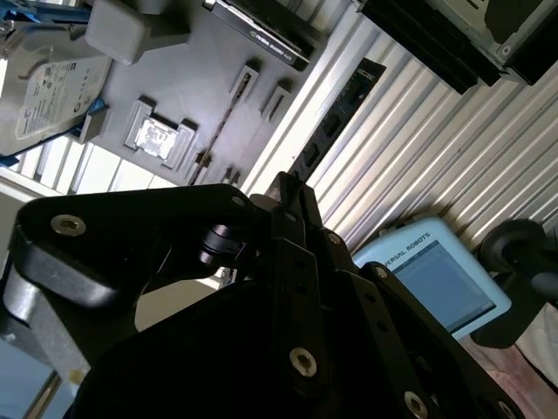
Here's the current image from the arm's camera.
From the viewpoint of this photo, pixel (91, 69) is 297 mm away.
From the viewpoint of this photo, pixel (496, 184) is 405 mm away.
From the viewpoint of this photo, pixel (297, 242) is 104 mm away.
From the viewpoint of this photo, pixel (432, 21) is 189 mm away.
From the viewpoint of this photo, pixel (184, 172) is 384 mm away.
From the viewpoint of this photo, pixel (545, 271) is 390 mm away.
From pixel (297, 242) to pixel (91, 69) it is 287 mm.
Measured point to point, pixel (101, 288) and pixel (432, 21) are 208 mm apart.
